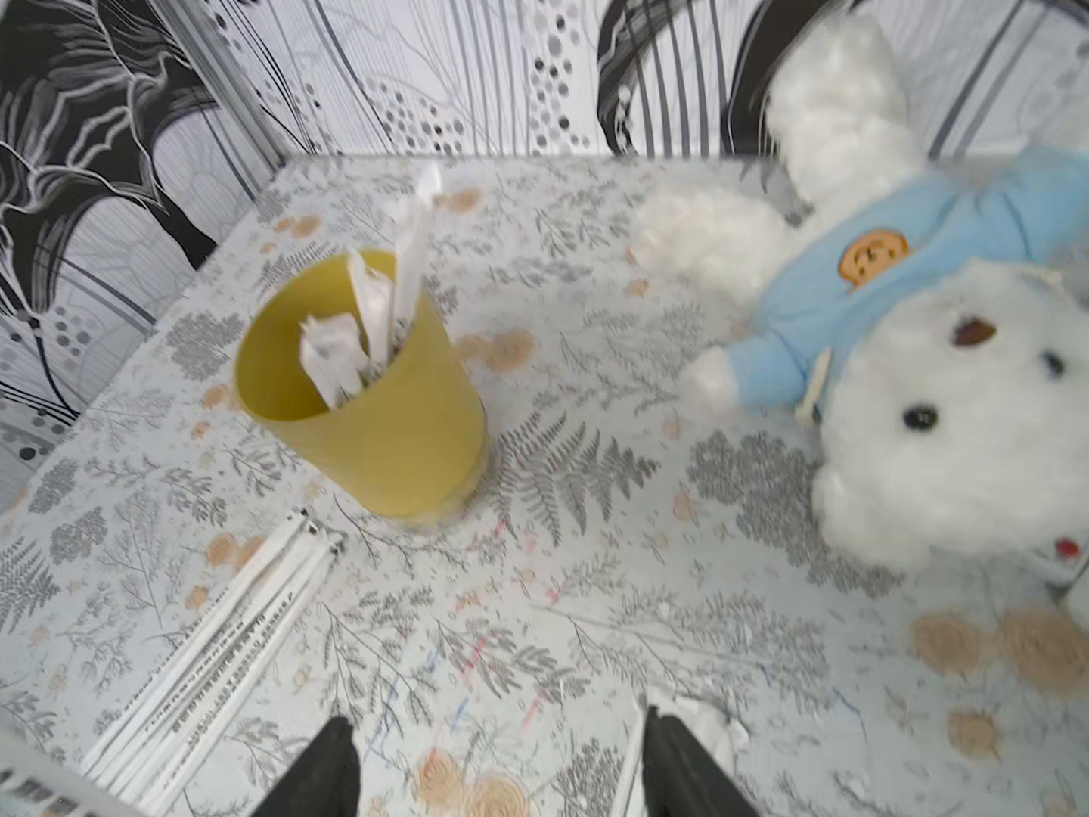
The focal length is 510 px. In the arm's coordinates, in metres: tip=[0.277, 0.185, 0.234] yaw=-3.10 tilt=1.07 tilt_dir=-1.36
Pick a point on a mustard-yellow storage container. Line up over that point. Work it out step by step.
Mustard-yellow storage container: pixel (364, 424)
Where the gripper would land: (622, 791)
Error right in the picture ≈ -0.096 m
Error up in the picture ≈ 0.141 m
Picture right, in the arm's axes = (cos(yaw), sin(yaw)) = (cos(-3.10), sin(-3.10)) = (-0.999, -0.042)
Picture up, in the arm's axes = (-sin(yaw), cos(yaw)) = (0.042, -0.999)
Move = error right × picture right + error up × picture up = -0.096 × (-0.999, -0.042) + 0.141 × (0.042, -0.999) = (0.102, -0.137) m
Target = tip + move = (0.277, 0.185) + (0.102, -0.137) = (0.379, 0.048) m
Length of the move = √(0.102² + (-0.137)²) = 0.171 m
Already lined up (within 0.02 m)? 0.171 ≥ 0.02, so no
